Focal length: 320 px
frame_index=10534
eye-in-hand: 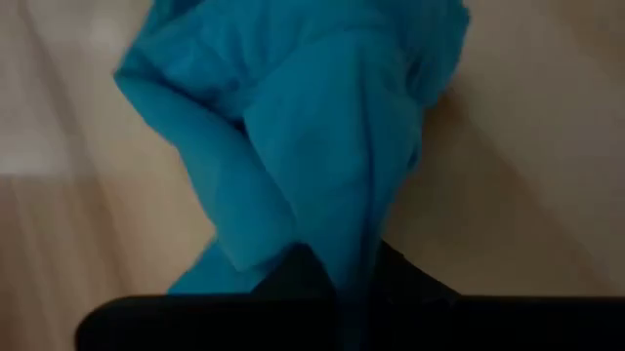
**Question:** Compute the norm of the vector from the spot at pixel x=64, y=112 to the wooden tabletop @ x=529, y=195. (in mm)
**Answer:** 373 mm

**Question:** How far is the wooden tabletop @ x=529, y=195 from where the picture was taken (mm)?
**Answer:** 126 mm

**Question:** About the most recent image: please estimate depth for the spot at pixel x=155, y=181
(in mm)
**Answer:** 232 mm

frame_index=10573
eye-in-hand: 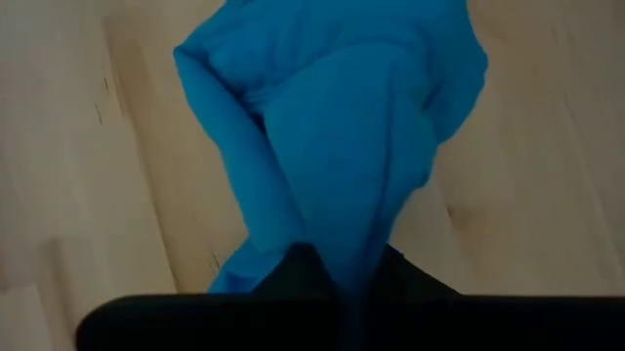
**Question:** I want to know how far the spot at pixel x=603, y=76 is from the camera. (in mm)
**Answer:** 209 mm

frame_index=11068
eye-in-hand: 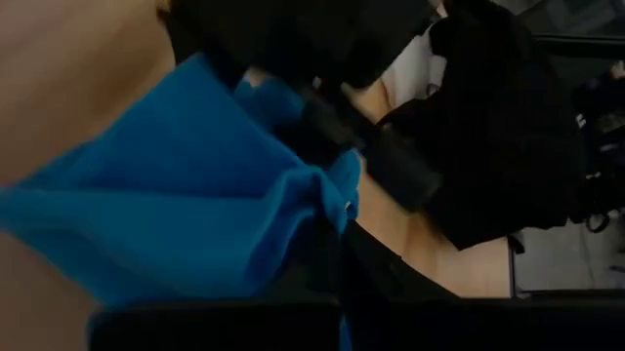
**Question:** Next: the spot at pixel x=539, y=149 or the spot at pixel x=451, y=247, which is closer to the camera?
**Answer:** the spot at pixel x=539, y=149

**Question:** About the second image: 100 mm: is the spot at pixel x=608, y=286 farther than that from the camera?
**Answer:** yep

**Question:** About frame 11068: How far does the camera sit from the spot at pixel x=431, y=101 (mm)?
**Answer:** 306 mm

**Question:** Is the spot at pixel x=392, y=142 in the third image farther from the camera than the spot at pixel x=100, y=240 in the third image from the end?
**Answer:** nope

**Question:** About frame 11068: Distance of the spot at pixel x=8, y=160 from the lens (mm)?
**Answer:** 145 mm

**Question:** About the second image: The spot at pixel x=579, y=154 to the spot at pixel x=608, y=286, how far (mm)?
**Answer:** 88 mm

